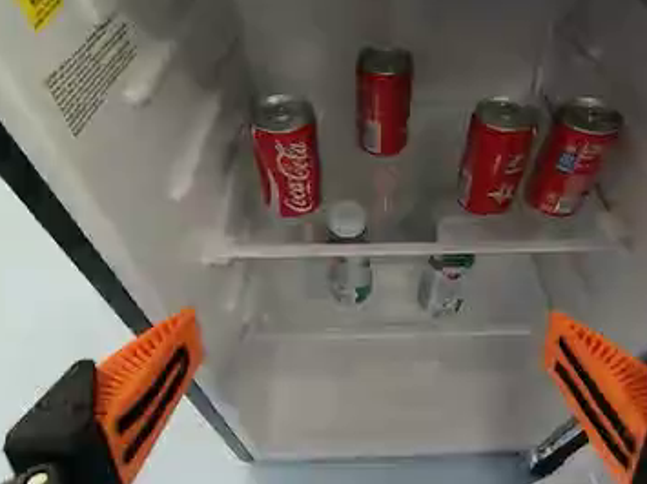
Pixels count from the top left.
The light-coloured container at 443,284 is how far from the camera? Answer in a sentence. The light-coloured container at 443,284 has a depth from the camera of 48.7 centimetres.
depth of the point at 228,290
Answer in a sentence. In this image, the depth of the point at 228,290 is roughly 47.6 centimetres.
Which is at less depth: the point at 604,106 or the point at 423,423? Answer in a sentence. Looking at the point at 604,106 and the point at 423,423, what sits nearer the lens is the point at 604,106.
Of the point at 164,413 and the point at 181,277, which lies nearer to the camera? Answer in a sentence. Out of the point at 164,413 and the point at 181,277, closest to the camera is the point at 164,413.
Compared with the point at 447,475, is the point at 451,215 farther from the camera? no
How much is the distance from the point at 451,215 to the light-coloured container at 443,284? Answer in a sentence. In the real scene, the point at 451,215 and the light-coloured container at 443,284 are separated by 9.8 centimetres, point to point.
